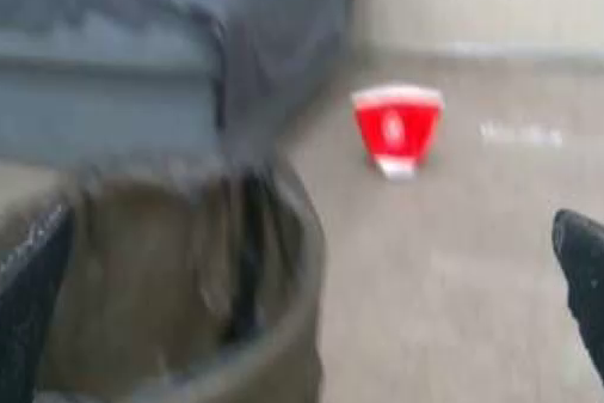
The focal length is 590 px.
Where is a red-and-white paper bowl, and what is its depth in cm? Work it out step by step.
Position in the image: (396, 115)
Endpoints: (359, 130), (433, 130)
Size in the image = 433 - 359 = 74 px
Real size ≈ 12.6 cm
Distance = focal length * real size / size in the image = 590 * 12.6 / 74 = 100.5 cm
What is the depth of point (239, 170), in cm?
46.3
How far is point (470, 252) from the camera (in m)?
0.842
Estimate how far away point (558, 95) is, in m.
1.240
